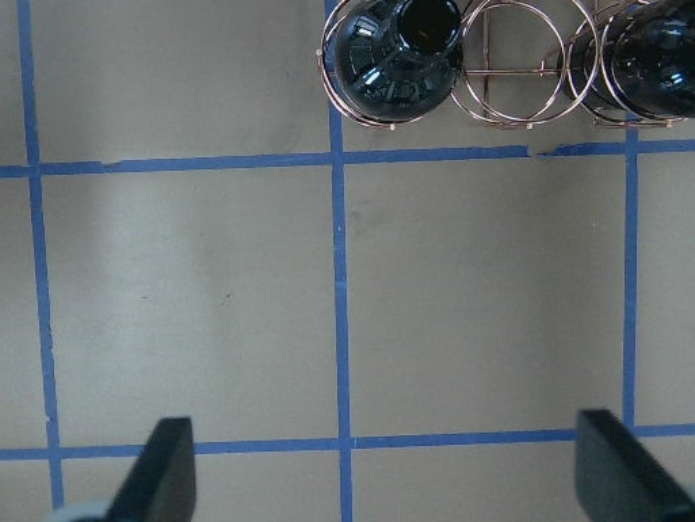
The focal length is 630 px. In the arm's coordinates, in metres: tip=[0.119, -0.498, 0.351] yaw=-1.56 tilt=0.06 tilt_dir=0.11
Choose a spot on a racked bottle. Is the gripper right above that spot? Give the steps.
Racked bottle: pixel (394, 27)
Going straight down, the gripper lands at: (353, 253)
Offset right in the image ≈ 0.013 m
Offset up in the image ≈ 0.123 m
Image right, in the arm's axes = (cos(yaw), sin(yaw)) = (cos(-1.56), sin(-1.56)) = (0.011, -1.000)
Image up, in the arm's axes = (-sin(yaw), cos(yaw)) = (1.000, 0.011)
Move = offset right × image right + offset up × image up = 0.013 × (0.011, -1.000) + 0.123 × (1.000, 0.011) = (0.123, -0.012) m
New position = tip + move = (0.119, -0.498) + (0.123, -0.012) = (0.242, -0.510) m
Distance to move = √(0.123² + (-0.012)²) = 0.124 m
Lined up (within 0.02 m)? 0.124 ≥ 0.02, so no
